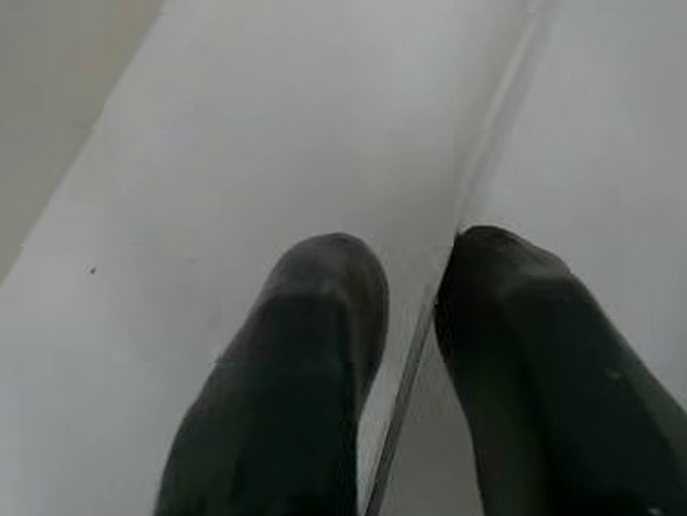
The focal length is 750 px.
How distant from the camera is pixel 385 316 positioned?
0.10m

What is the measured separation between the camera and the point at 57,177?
17.4 cm

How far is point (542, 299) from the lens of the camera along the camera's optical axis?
0.07 metres

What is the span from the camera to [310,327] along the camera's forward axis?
0.230 ft

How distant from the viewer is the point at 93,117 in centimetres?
17.9

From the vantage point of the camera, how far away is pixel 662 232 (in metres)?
0.14

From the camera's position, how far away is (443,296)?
0.09 m

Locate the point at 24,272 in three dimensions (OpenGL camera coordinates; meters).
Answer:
(-0.071, -0.003, -0.166)

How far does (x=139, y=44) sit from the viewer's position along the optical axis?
7.30 inches

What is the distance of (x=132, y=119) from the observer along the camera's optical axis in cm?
18.0
